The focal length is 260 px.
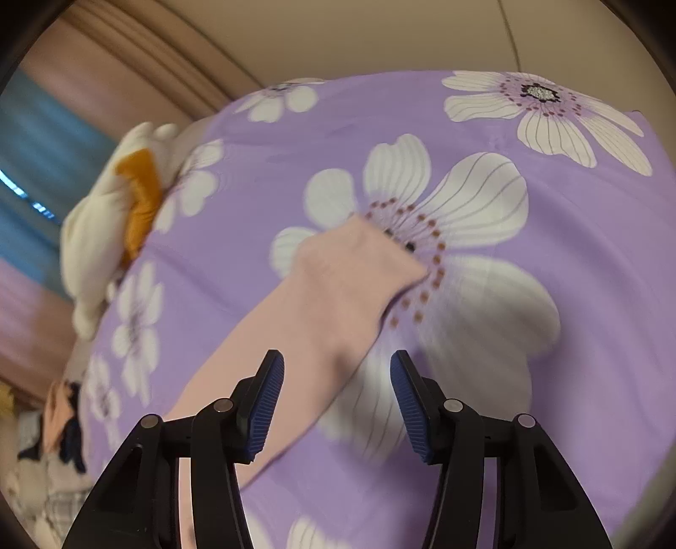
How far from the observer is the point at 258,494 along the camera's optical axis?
15.6 cm

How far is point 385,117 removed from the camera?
248 millimetres

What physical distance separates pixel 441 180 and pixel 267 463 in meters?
0.256

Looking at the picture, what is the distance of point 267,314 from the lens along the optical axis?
0.743ft

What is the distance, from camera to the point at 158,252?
0.397m

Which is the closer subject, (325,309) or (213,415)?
(213,415)

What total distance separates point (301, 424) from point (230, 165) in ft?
1.389

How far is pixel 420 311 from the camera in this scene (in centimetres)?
15.5

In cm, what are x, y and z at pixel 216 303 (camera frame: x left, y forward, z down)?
(13.8, 27.5, 1.6)

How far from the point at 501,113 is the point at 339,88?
1.000 feet

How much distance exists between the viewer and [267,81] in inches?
38.43

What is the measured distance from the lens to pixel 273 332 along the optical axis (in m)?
0.214

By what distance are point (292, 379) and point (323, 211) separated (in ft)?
0.513

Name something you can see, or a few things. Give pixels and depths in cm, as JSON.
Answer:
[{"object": "sleeve", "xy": [330, 320], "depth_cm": 18.7}]

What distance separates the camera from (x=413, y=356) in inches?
5.75

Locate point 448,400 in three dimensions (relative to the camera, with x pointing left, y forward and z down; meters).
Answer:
(-0.038, 0.077, 0.038)

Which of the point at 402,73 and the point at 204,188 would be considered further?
the point at 204,188
